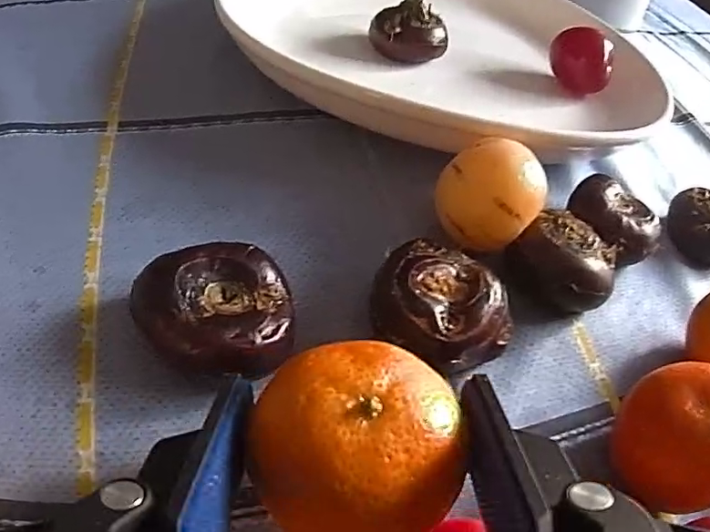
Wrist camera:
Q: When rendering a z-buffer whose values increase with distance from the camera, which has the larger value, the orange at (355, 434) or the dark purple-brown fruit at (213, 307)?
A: the dark purple-brown fruit
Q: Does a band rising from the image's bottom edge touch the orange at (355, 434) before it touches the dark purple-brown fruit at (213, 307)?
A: yes
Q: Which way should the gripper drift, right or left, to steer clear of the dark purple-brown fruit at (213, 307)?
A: right
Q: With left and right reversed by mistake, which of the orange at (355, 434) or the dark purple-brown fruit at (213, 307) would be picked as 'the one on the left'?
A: the orange
